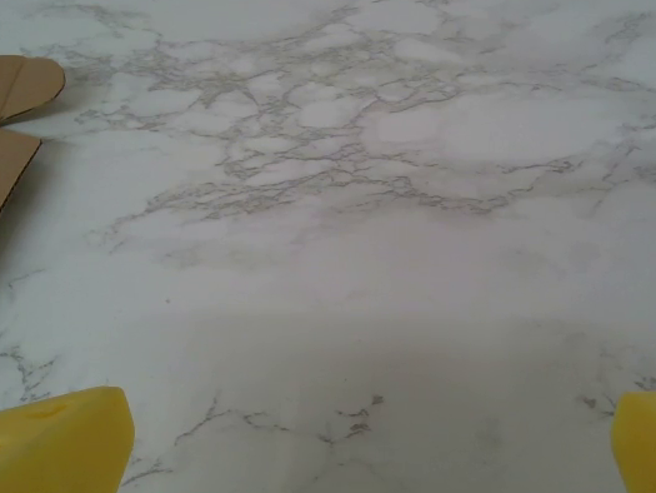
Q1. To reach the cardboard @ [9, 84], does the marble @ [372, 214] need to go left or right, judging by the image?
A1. left

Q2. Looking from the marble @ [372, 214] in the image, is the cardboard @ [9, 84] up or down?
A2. up

